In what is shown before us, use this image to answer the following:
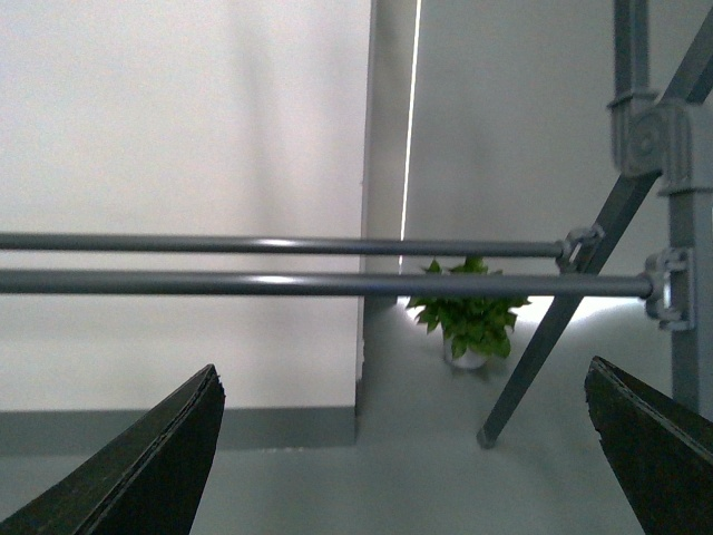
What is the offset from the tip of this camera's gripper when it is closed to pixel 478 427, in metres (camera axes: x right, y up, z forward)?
(0.308, -0.378, 1.047)

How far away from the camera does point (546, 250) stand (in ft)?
2.124

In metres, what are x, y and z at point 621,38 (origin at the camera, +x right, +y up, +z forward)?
(0.375, 0.333, 0.623)

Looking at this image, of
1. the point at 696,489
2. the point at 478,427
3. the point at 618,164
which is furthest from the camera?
the point at 478,427

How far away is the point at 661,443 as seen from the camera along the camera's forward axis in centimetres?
7.7

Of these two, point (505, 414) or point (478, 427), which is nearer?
point (505, 414)

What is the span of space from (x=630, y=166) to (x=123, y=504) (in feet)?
2.183

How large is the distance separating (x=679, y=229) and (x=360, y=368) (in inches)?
28.75

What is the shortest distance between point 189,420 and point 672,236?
1.939ft

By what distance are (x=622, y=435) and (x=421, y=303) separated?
1.313m

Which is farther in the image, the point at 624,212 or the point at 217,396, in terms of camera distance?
the point at 624,212

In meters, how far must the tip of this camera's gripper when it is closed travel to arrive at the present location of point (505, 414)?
0.965

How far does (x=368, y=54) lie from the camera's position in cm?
73.8

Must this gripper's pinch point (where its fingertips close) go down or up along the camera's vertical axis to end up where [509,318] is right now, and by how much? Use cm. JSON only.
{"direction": "down", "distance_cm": 11.7}

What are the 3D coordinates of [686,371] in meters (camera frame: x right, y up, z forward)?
(0.365, -0.109, 0.485)

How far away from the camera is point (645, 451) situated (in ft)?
0.266

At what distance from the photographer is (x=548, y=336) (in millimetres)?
791

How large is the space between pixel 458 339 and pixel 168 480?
1313 millimetres

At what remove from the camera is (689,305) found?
0.480 m

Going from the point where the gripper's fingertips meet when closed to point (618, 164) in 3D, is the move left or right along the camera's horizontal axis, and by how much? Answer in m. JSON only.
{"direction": "right", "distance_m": 0.349}

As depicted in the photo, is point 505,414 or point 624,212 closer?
point 624,212

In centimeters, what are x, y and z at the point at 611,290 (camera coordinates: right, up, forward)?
(26.7, -1.8, 46.3)

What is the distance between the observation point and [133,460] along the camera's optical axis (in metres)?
0.069

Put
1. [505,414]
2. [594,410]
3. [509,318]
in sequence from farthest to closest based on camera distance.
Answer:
[509,318]
[505,414]
[594,410]

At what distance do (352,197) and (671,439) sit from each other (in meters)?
0.779

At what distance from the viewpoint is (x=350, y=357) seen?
985 millimetres

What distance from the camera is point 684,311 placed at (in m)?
0.484
